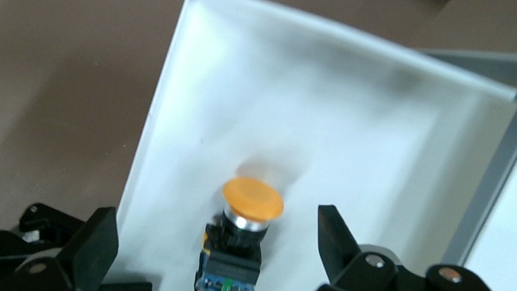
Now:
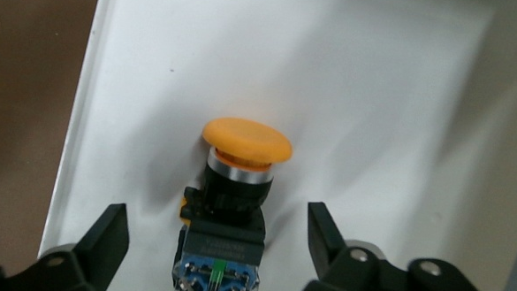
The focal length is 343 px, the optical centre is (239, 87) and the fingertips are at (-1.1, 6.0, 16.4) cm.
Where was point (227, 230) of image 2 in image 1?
[235, 260]
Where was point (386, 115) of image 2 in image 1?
[356, 178]
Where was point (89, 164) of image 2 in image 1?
[138, 202]
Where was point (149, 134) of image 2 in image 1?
[182, 184]
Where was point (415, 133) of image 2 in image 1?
[378, 191]
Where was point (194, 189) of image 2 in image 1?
[213, 226]
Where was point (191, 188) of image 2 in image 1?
[210, 225]
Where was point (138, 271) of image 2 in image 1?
[167, 279]
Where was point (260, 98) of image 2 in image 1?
[263, 164]
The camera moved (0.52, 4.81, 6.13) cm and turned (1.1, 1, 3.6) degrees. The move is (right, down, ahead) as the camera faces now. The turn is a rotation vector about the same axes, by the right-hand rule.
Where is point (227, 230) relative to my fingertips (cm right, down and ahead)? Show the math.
In image 1: (235, 260)
Lens distortion: small
Corrected for the turn = (235, 260) rotated by (-1.1, -1, -3.6) degrees = (240, 268)
Shift in y = 268 − 230 = 38 px
Pixels from centre = 268 − 87 = 181 px
Depth = (focal length × move down − pixels from centre × move ahead) / shift = (343 × 4.81 − 181 × 6.13) / 38 = (1649.83 − 1109.53) / 38 = 540.3 / 38 = 14.2 cm
Right of the camera = (x − centre x) × depth / focal length = (227 − 239) × 14.2 / 343 = -0.5 cm
Down from the camera = (y − centre y) × depth / focal length = (230 − 87) × 14.2 / 343 = 5.9 cm
Offset = (right, down, depth) − fingertips = (-0.5, 5.9, 14.2) − (-1.1, 6.0, 16.4) = (0.6, -0.1, -2.2) cm
If I closed now, would that point be between the fingertips? yes
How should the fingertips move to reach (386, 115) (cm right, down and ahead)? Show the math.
In image 1: (356, 178)
Lens distortion: small
Corrected for the turn = (356, 178) rotated by (-1.1, -1, -3.6) degrees = (356, 177)
Shift in y = 177 − 115 = 62 px
Pixels from centre = 177 − 87 = 90 px
Depth = (focal length × move down − pixels from centre × move ahead) / shift = (343 × 4.81 − 90 × 6.13) / 62 = (1649.83 − 551.7) / 62 = 1098.13 / 62 = 17.7 cm
Right of the camera = (x − centre x) × depth / focal length = (386 − 239) × 17.7 / 343 = 7.6 cm
Down from the camera = (y − centre y) × depth / focal length = (115 − 87) × 17.7 / 343 = 1.4 cm
Offset = (right, down, depth) − fingertips = (7.6, 1.4, 17.7) − (-1.1, 6.0, 16.4) = (8.7, -4.6, 1.3) cm
If I closed now, would that point be between the fingertips? no
